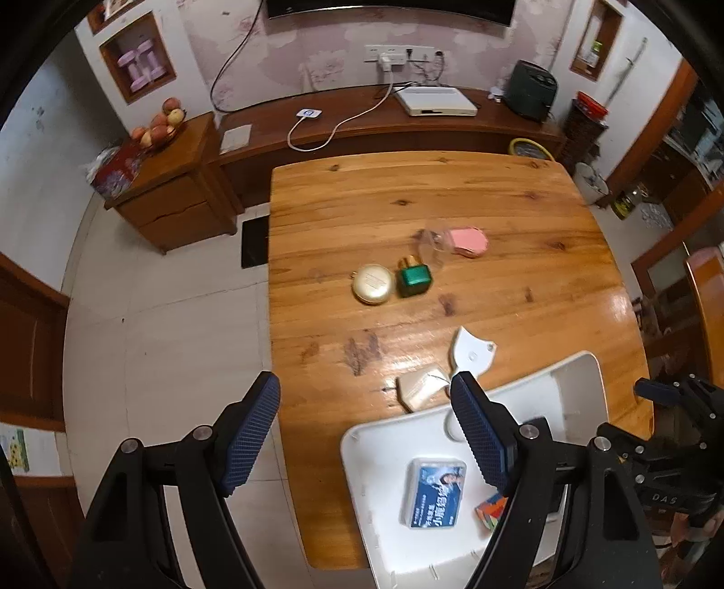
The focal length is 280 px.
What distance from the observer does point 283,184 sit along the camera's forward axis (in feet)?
1.409

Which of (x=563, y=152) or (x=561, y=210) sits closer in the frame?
(x=561, y=210)

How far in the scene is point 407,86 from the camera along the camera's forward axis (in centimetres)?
101.9

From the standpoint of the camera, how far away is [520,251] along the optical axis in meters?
0.387

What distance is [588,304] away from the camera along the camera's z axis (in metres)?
0.356

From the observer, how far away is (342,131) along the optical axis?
2.964 ft

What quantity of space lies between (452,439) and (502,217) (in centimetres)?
35.1

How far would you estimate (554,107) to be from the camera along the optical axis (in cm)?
103.8

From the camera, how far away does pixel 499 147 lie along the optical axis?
106.7 cm

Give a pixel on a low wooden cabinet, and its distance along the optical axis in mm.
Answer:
(172,190), 812 mm

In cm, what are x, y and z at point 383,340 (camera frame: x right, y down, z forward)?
(2.5, 4.6, 33.9)

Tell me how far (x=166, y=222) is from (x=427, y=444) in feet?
4.125

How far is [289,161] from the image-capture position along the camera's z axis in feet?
3.270

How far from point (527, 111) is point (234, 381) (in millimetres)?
1795

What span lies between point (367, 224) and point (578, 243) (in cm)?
39.7

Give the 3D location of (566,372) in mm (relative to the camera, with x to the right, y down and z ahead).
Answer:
(272, 92, 292)

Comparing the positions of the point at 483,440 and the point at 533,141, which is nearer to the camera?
the point at 483,440

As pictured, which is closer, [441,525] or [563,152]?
[441,525]

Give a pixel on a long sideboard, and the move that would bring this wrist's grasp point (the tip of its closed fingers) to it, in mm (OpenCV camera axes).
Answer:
(385, 122), offset (86, -743, 792)
